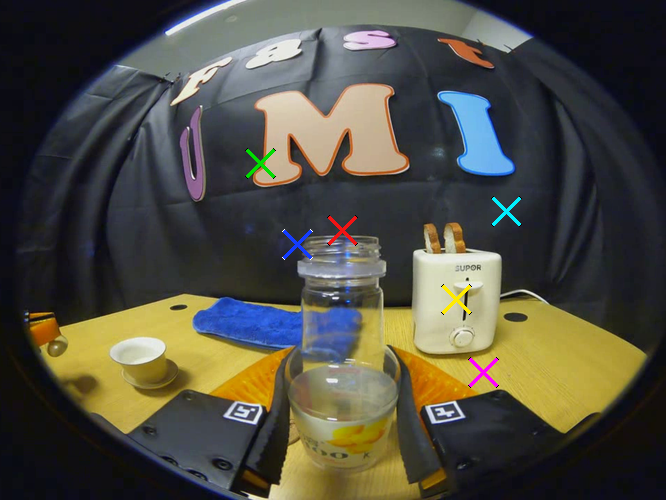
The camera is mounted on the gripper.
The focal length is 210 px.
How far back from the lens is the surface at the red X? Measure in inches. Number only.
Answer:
18.2
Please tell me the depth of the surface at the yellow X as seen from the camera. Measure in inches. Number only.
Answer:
9.2
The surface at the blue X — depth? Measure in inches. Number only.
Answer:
18.8
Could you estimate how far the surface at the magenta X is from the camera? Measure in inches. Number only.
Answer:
6.7
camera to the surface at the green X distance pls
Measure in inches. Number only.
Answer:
18.0
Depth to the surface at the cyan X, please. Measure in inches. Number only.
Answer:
14.3
